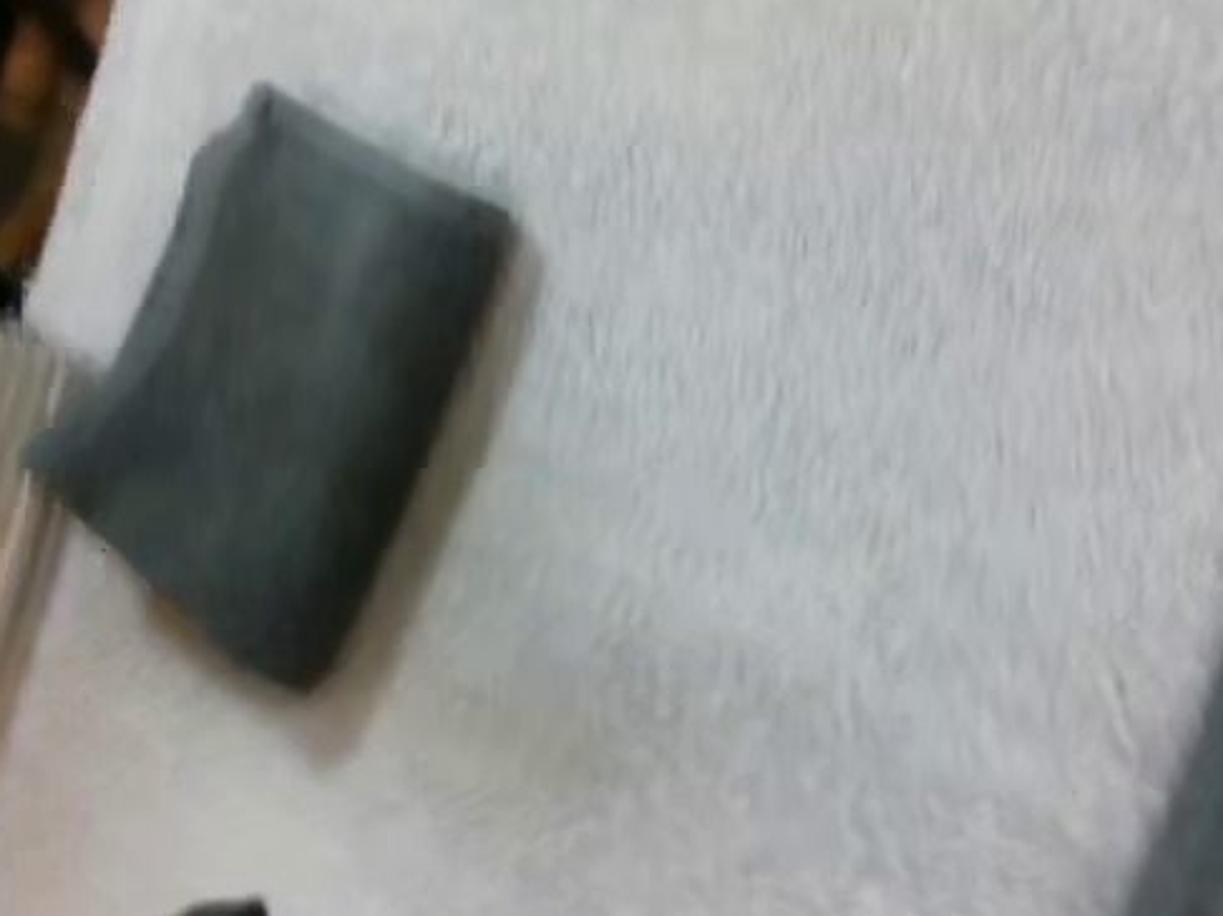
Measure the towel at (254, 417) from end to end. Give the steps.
Real size: about 14.3 cm
Edge pixels: (162, 591), (391, 160)
Size in the image = sqrt((391 - 162)^2 + (591 - 160)^2) = 488 px
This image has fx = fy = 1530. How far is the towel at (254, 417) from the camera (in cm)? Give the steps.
Distance from the camera = focal length * real size / size in the image = 1530 * 14.3 / 488 = 44.8 cm
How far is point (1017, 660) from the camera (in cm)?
31.2
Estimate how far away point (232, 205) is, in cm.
44.2
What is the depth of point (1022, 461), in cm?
31.3
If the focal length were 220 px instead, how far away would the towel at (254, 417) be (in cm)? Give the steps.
Distance from the camera = focal length * real size / size in the image = 220 * 14.3 / 488 = 6.4 cm
